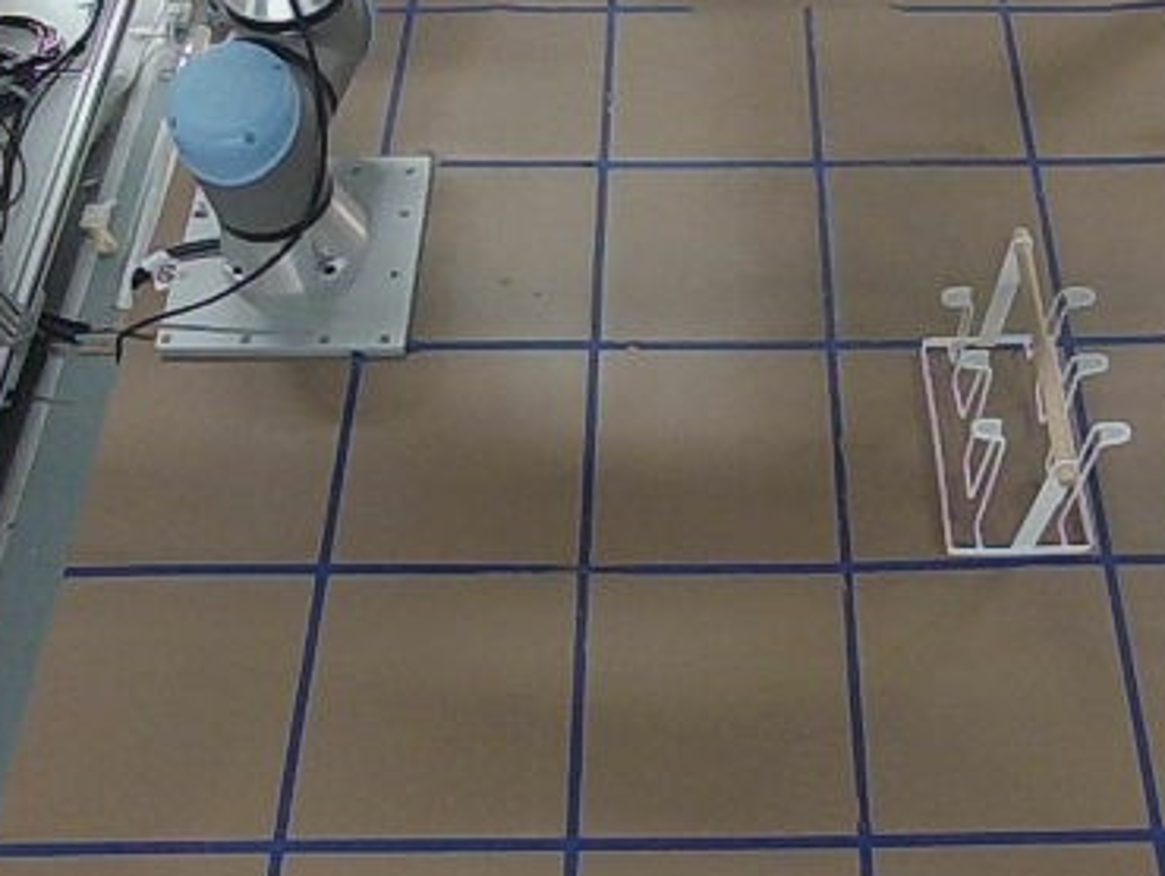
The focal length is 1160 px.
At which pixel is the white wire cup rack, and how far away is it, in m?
(1015, 449), 1.111 m
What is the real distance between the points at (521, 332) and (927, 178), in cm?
47.8
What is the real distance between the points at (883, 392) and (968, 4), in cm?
56.4
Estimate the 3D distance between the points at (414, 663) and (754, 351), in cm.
44.4
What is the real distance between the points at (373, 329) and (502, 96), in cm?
34.3
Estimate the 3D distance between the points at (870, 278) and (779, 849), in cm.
57.5
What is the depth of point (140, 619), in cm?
103.9
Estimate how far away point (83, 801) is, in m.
0.96
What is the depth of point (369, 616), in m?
1.04
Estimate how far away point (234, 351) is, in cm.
117.7
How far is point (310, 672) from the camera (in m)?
1.02
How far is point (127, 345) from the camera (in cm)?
118.5
